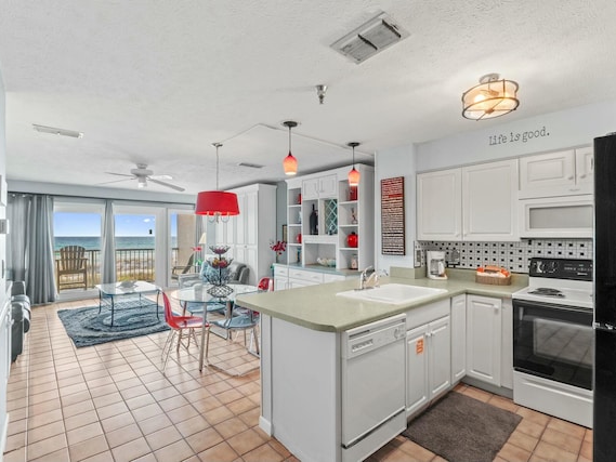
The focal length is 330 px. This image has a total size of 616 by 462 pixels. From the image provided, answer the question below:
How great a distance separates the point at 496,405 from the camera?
8.65ft

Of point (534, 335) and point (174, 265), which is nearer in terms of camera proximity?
point (534, 335)

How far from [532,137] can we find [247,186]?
4691mm

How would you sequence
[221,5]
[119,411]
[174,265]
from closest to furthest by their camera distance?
[221,5]
[119,411]
[174,265]

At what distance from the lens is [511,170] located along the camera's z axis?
3.04m

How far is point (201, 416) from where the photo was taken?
8.04ft

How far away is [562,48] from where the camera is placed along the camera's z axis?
6.05 ft

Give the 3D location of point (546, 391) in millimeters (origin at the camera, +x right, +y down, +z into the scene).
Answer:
(1792, 1207, 2499)

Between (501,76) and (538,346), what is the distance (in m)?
1.99

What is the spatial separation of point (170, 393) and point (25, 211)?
558cm

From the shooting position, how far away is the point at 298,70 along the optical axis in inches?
81.5

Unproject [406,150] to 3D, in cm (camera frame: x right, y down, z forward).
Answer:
(112, -92, 375)

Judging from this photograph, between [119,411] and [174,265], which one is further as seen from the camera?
[174,265]

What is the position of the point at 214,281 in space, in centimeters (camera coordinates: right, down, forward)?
(-114, 62, 397)

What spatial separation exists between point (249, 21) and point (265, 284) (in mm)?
3051

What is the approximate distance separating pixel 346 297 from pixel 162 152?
9.90 ft

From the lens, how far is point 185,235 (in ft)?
27.1

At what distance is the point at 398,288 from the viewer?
3088 mm

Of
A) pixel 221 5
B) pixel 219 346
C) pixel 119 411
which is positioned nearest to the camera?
pixel 221 5

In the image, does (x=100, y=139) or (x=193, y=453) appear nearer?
(x=193, y=453)

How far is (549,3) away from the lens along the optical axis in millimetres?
1499

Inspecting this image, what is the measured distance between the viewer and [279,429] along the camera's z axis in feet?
7.02

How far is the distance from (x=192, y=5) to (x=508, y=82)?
73.7 inches
